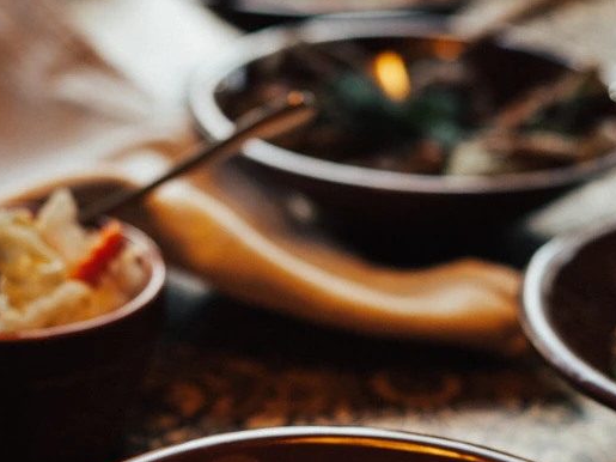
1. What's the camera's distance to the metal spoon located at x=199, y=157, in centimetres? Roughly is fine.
64 cm
